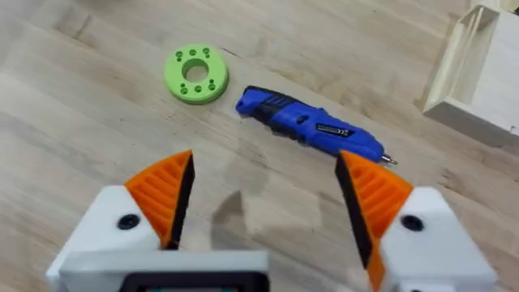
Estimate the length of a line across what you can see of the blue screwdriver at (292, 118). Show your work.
Physical span ≈ 20.4 cm
Endpoints: (240, 99), (386, 154)
Span in pixels = √((386 - 240)² + (154 - 99)²) = 156 px
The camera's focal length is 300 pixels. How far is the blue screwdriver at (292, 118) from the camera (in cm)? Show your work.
Depth = focal length × physical span / span in pixels = 300 × 20.4 / 156 = 39.2 cm
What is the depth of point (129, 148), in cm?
40.6
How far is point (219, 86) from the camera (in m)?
0.414
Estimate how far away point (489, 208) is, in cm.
41.2
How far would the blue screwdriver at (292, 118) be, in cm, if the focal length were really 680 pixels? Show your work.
Depth = focal length × physical span / span in pixels = 680 × 20.4 / 156 = 88.9 cm
